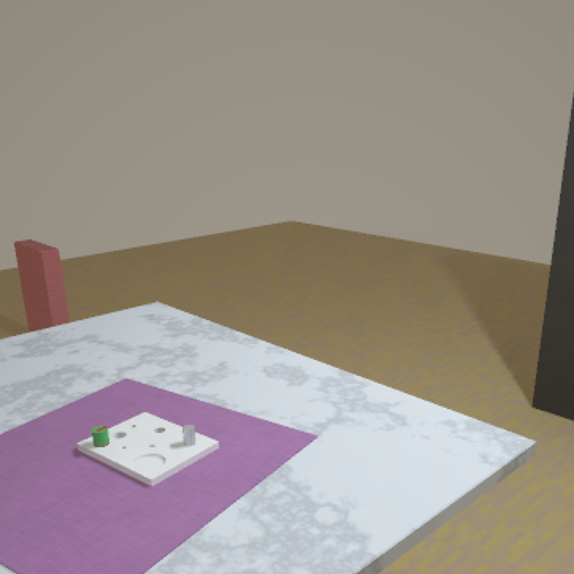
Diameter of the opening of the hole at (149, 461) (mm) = 45
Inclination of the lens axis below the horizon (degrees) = 15
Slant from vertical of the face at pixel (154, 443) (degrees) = 90
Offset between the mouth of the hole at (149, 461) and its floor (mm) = 4
